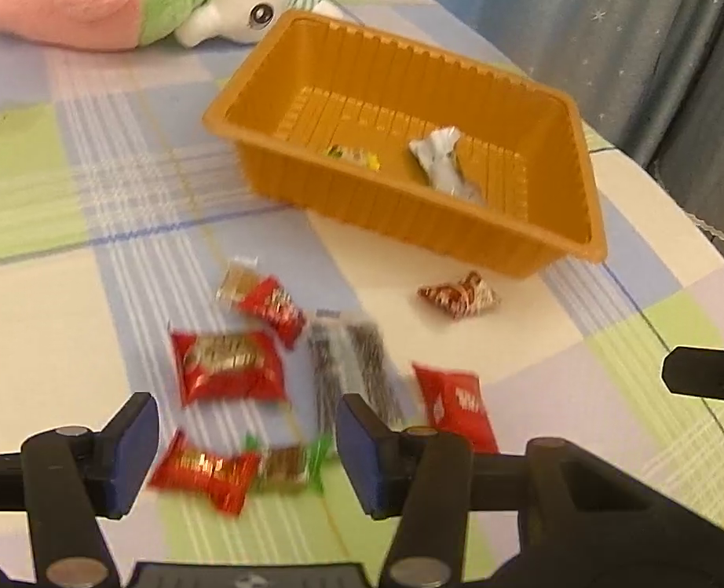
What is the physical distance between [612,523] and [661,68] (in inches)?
60.71

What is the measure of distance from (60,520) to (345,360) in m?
0.247

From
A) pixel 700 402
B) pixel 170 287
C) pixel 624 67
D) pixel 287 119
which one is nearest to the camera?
pixel 170 287

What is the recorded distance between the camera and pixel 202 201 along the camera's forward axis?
395mm

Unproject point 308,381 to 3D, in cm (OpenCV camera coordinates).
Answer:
(-2.9, 4.8, 32.4)

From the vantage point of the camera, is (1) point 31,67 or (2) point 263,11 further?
(2) point 263,11

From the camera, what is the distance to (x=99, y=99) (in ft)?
1.472

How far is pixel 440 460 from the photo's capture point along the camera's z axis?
3.68 inches

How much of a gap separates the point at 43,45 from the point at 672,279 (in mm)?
639

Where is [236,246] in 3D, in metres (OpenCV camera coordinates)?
(-0.081, -0.031, 0.375)

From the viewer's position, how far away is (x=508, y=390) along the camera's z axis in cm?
35.3

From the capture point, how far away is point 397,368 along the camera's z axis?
34.5 centimetres

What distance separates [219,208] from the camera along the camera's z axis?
395mm

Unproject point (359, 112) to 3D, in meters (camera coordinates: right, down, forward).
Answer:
(0.001, -0.161, 0.507)

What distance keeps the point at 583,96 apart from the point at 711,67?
0.358 meters

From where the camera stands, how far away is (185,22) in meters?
0.502

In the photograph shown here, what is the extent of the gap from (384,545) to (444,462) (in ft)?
0.667

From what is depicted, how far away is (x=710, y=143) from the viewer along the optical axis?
1.225 m

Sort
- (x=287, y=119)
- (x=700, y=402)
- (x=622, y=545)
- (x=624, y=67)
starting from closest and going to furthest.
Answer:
(x=622, y=545) → (x=700, y=402) → (x=287, y=119) → (x=624, y=67)

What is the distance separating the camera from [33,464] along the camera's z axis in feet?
0.261

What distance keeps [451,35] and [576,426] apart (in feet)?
1.748

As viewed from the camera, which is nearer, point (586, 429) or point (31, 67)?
point (586, 429)
